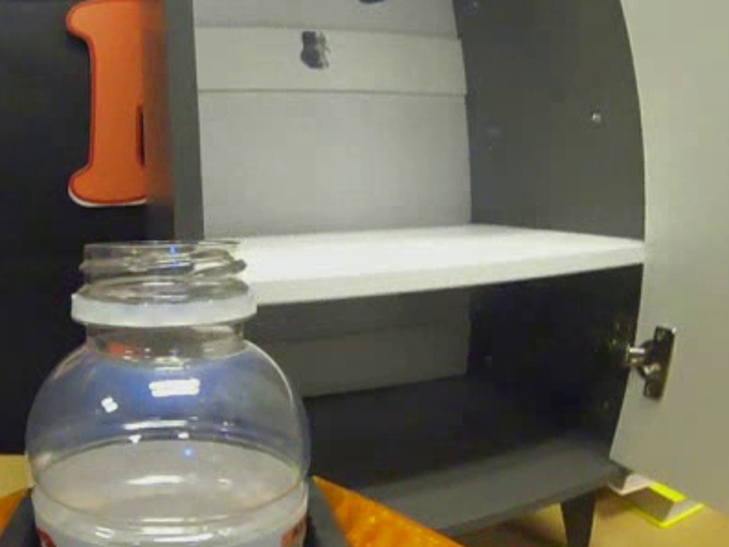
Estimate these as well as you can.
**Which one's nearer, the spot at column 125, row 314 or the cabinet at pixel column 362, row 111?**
the spot at column 125, row 314

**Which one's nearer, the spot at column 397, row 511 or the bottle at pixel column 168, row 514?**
the bottle at pixel column 168, row 514

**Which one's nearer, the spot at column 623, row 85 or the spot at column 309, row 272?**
the spot at column 309, row 272

